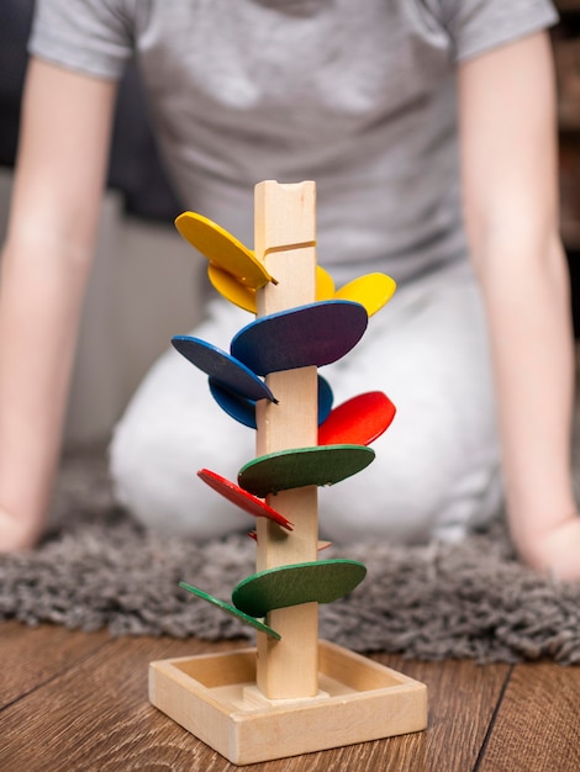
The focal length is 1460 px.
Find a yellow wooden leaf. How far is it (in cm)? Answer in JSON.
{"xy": [222, 249], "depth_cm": 70.3}
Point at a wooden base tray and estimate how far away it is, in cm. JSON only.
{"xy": [285, 720], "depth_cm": 70.4}
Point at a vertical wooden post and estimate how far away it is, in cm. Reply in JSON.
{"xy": [288, 432], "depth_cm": 71.9}
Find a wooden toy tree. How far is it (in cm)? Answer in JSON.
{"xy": [283, 502], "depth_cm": 72.4}
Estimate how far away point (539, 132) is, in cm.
103.8
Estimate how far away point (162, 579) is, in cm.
97.0
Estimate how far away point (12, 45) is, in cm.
148.0
